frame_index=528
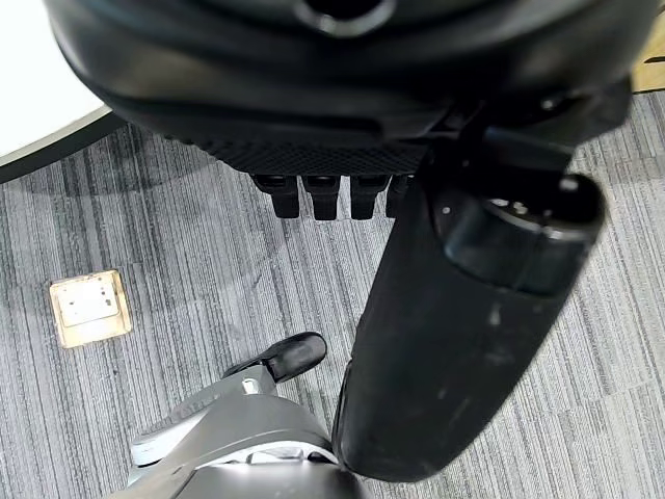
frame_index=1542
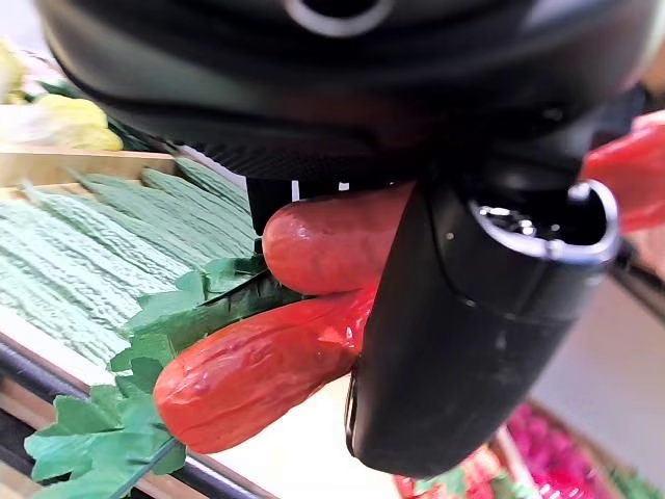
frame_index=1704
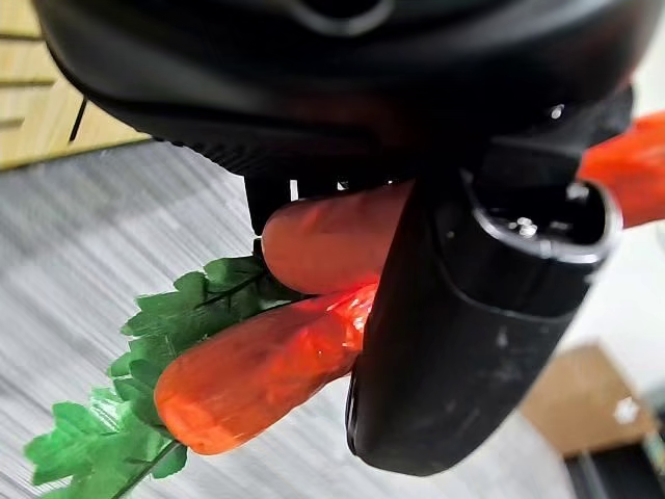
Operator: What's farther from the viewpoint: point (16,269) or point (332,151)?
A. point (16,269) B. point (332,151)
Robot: A. point (16,269)
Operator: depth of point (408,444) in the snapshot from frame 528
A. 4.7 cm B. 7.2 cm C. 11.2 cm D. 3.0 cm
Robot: B. 7.2 cm
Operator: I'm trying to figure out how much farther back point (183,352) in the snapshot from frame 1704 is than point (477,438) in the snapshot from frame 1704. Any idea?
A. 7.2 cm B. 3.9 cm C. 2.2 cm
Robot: B. 3.9 cm
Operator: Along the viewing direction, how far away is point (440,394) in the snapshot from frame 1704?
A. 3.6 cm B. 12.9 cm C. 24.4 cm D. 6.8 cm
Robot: D. 6.8 cm
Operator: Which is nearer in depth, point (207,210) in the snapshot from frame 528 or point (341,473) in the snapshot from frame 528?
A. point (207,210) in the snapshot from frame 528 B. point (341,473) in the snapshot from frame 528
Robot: B. point (341,473) in the snapshot from frame 528
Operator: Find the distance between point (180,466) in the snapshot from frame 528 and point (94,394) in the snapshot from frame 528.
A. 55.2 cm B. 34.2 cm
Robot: A. 55.2 cm
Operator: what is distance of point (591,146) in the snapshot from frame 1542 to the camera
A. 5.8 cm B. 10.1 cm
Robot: A. 5.8 cm
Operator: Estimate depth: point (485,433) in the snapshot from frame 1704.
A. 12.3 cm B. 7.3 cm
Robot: B. 7.3 cm
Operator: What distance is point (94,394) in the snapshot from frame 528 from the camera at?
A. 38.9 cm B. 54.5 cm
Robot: B. 54.5 cm
